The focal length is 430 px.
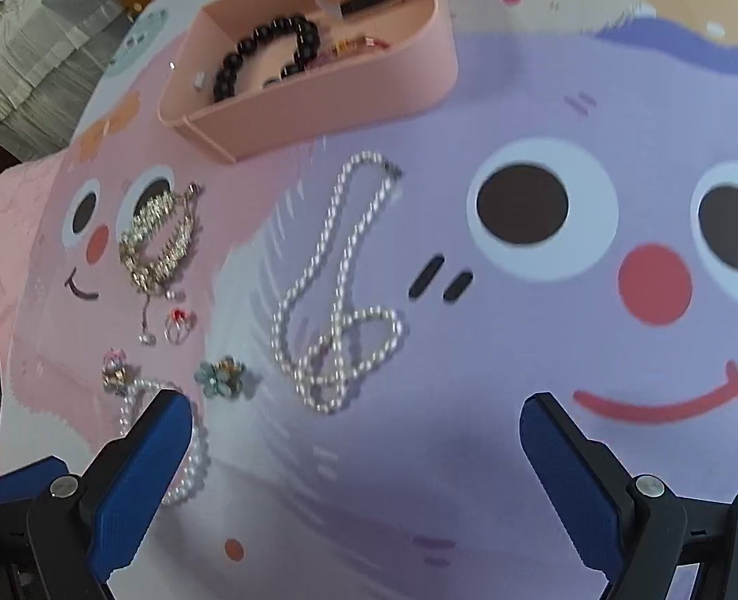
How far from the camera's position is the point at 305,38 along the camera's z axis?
0.23 meters

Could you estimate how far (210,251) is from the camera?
23.3 cm

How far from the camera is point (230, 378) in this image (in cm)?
19.7

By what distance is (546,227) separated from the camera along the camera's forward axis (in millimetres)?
164

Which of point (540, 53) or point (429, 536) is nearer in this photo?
point (429, 536)

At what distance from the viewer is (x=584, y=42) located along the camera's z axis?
0.578 feet

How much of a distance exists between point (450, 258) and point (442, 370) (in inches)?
1.86

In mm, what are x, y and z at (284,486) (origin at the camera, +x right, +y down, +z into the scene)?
(-38, 86, 179)

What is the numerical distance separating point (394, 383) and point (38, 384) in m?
0.33

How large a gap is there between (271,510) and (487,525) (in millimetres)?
98

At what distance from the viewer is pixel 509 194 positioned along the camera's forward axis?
0.17 meters

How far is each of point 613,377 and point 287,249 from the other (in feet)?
0.53

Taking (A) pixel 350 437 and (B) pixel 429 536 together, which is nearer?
(B) pixel 429 536

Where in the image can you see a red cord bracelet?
(359,46)

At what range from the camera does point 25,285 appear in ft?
1.13

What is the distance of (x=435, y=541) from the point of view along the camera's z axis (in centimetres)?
14.8

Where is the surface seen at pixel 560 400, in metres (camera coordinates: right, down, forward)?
(0.072, 0.038, 0.146)

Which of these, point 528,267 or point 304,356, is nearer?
point 528,267
